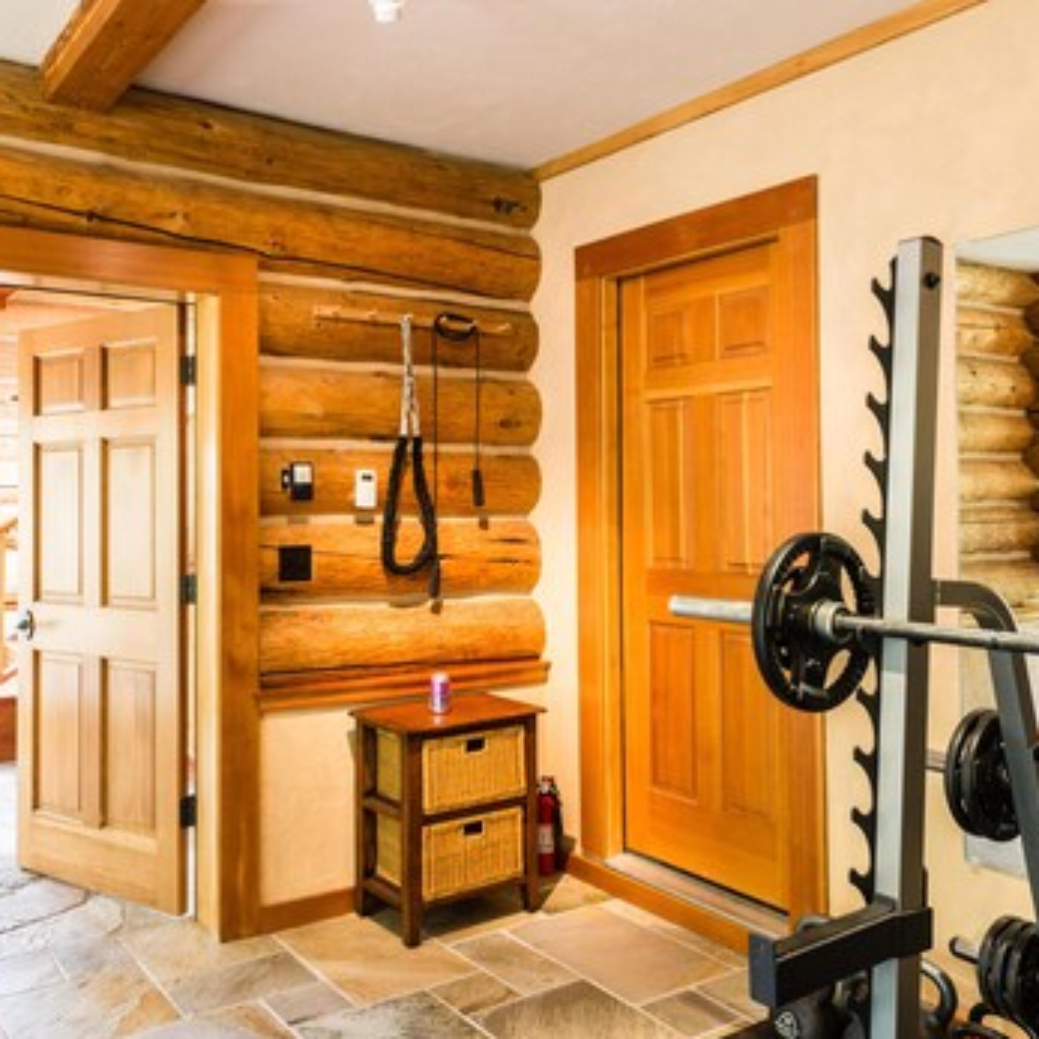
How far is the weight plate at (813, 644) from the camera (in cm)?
208.4
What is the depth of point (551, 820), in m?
4.062
